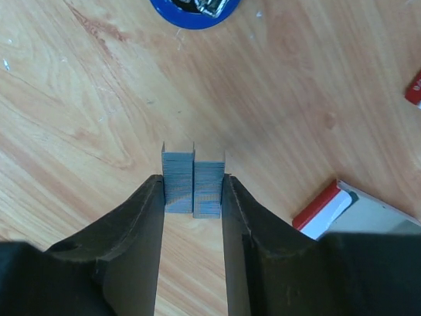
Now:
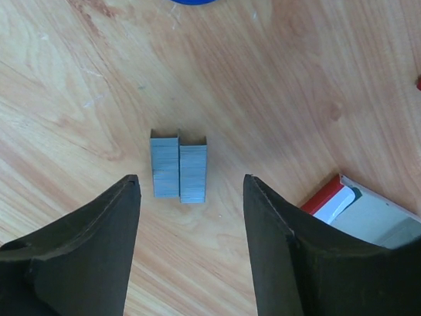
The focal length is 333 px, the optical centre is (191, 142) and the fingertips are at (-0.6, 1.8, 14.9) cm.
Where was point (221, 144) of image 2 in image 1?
[225, 153]
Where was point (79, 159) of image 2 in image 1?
[94, 168]
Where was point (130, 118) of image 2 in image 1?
[140, 130]
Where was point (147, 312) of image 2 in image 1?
[157, 314]
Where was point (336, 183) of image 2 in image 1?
[333, 187]
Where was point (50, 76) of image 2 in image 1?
[69, 93]
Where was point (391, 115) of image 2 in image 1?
[382, 123]
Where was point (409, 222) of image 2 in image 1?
[406, 224]
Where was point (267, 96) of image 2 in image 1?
[266, 107]
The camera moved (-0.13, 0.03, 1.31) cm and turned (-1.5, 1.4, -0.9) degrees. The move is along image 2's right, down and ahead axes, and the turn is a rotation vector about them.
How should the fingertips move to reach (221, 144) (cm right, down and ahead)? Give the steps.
In image 1: (225, 153)
Lens distortion: small
With the camera's turn undone = (225, 153) rotated by (1.5, -1.4, 0.9) degrees = (217, 145)
Shift in x = 217 - 221 = -4 px, too small to triangulate
Depth by eye ~ 15.6 cm
Right of the camera = (x - centre x) * depth / focal length = (221 - 191) * 15.6 / 333 = 1.4 cm
Down from the camera = (y - centre y) * depth / focal length = (144 - 142) * 15.6 / 333 = 0.1 cm
Offset = (right, down, depth) - fingertips = (1.4, 0.1, 15.6) - (-0.6, 1.8, 14.9) = (2.0, -1.7, 0.7) cm
If I closed now, would that point be between the fingertips? no
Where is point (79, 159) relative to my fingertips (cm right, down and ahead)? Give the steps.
In image 1: (94, 168)
Lens distortion: small
With the camera's turn undone = (94, 168) rotated by (1.5, -1.4, 0.9) degrees = (85, 158)
Shift in x = 85 - 79 = 6 px, too small to triangulate
Depth by eye ~ 15.8 cm
Right of the camera = (x - centre x) * depth / focal length = (79 - 191) * 15.8 / 333 = -5.3 cm
Down from the camera = (y - centre y) * depth / focal length = (159 - 142) * 15.8 / 333 = 0.8 cm
Offset = (right, down, depth) - fingertips = (-5.3, 0.8, 15.8) - (-0.6, 1.8, 14.9) = (-4.7, -1.0, 0.9) cm
If I closed now, would that point be between the fingertips? maybe
